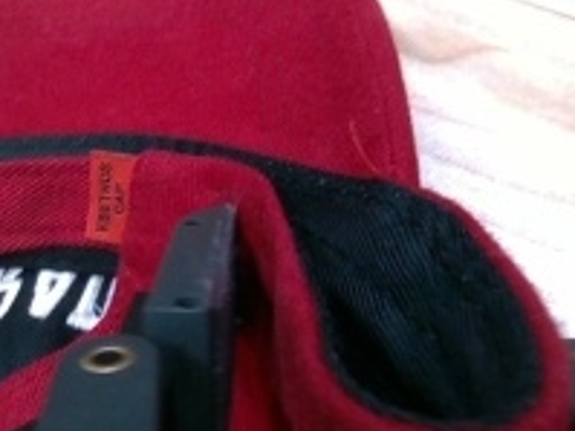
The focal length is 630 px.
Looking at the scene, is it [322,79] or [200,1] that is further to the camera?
[200,1]

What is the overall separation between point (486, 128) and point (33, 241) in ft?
0.329

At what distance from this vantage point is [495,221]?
131 mm

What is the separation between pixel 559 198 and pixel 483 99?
31mm

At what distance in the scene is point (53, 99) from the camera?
163 mm

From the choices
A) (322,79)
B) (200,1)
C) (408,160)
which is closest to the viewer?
(408,160)

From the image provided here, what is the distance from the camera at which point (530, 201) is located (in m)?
0.132

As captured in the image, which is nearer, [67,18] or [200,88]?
[200,88]

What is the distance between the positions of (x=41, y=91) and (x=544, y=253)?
12.9 centimetres

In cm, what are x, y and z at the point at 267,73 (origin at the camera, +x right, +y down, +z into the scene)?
(-0.5, -3.4, 15.5)

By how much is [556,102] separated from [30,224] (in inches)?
4.58

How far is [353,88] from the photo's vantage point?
0.444 feet

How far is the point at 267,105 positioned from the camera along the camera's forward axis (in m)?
0.147

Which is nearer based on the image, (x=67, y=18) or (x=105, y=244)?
(x=105, y=244)

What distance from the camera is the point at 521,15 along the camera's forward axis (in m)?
0.160

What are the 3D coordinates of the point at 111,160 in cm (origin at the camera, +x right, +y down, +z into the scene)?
(-3.5, -1.1, 12.3)

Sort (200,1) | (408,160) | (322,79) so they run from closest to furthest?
(408,160) < (322,79) < (200,1)

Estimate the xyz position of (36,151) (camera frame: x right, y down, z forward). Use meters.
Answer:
(-0.049, -0.012, 0.121)

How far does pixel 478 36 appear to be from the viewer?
0.522ft

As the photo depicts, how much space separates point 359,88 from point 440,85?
29 millimetres

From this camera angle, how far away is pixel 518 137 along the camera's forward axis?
0.141 meters

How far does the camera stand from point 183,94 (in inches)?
6.31
